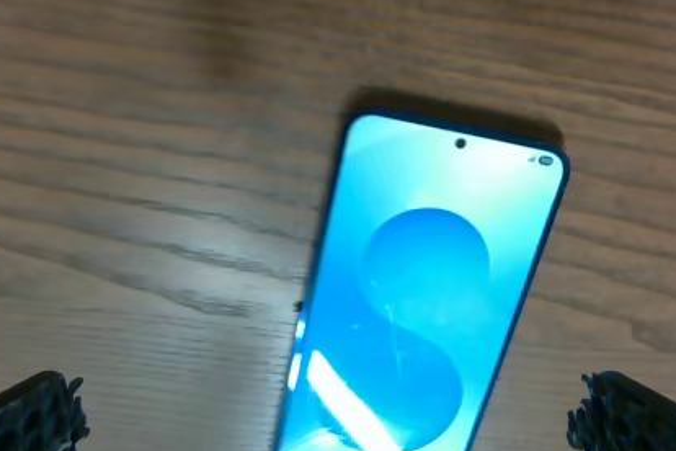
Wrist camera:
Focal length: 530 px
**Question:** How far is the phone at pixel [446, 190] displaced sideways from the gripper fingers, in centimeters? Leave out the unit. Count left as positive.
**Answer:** -4.1

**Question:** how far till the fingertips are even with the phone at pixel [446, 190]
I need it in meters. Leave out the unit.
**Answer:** 0.088

